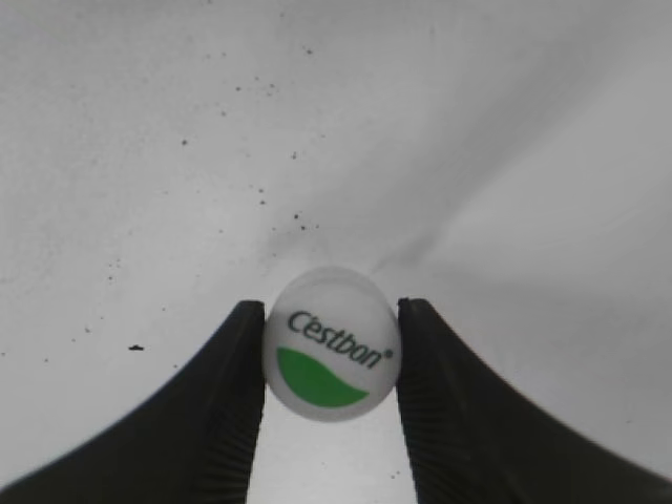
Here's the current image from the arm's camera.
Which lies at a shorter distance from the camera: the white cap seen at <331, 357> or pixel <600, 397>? The white cap seen at <331, 357>
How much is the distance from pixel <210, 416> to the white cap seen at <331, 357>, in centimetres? 3.9 centimetres
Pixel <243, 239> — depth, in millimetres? 140 millimetres
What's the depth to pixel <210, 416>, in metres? 0.074 metres
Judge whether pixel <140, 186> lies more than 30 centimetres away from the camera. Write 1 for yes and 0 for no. 0
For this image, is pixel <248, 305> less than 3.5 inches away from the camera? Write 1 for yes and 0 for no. 0
